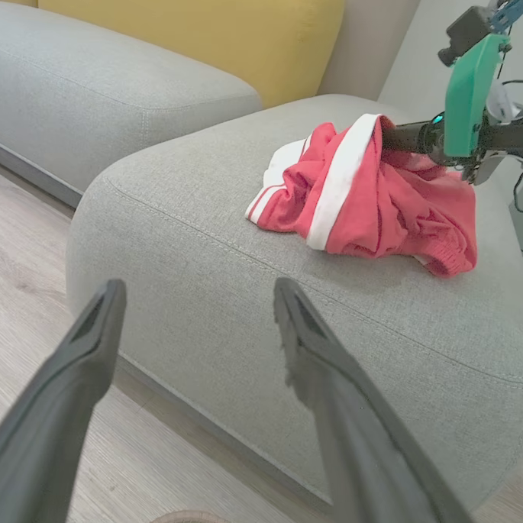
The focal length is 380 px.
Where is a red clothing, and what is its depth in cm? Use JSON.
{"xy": [369, 201], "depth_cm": 32.5}
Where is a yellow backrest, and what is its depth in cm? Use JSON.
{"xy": [257, 28], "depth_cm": 107.0}
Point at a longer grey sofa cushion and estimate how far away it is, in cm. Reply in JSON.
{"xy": [443, 335], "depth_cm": 33.2}
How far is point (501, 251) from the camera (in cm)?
45.9
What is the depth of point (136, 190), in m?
0.44
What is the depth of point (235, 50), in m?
1.13
